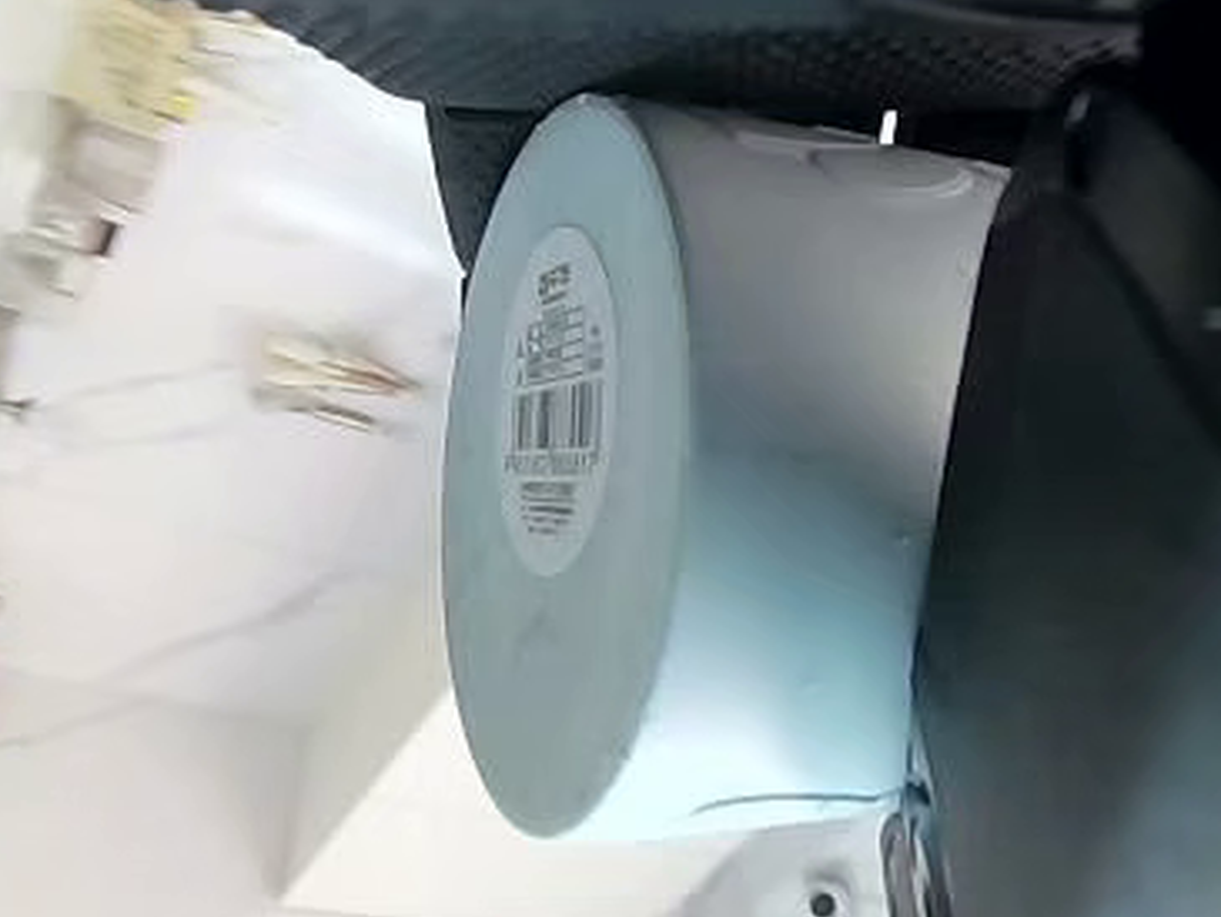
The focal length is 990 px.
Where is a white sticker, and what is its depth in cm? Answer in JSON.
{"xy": [560, 339], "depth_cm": 8.7}
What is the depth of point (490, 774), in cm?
8.9
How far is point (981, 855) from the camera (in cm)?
6.4
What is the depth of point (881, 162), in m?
0.087
